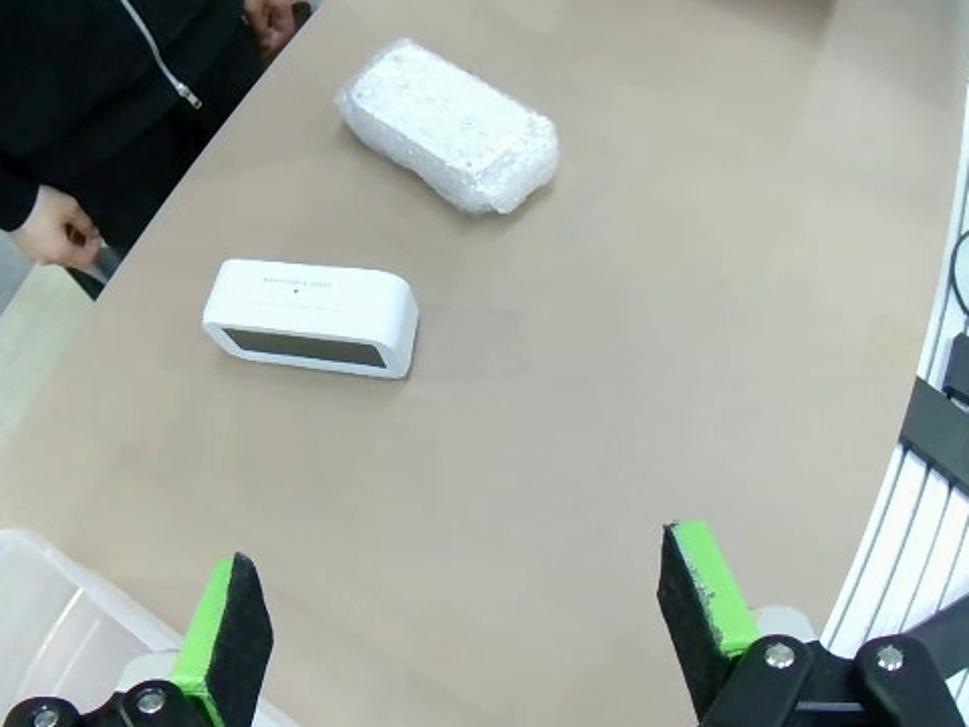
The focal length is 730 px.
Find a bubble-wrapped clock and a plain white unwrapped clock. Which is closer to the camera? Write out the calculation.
Bubble-wrapped clock: pixel (452, 129), depth ≈ 50.6 cm
Plain white unwrapped clock: pixel (309, 317), depth ≈ 45.0 cm
Depths: 45.0 < 50.6
Closer: plain white unwrapped clock
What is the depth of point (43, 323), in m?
1.663
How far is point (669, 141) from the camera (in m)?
0.534
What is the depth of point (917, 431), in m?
0.544
